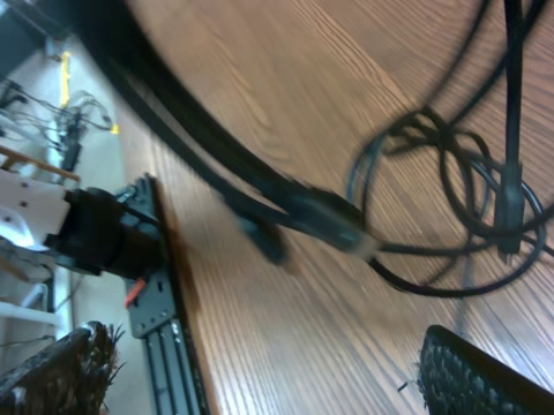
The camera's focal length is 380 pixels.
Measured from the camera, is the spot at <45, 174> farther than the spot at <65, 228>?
yes
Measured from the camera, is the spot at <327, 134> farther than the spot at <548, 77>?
yes
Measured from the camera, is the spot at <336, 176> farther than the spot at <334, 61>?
no
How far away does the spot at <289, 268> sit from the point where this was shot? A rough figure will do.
43cm
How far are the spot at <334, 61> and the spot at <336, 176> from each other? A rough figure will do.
19cm
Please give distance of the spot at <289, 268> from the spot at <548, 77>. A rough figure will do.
34cm
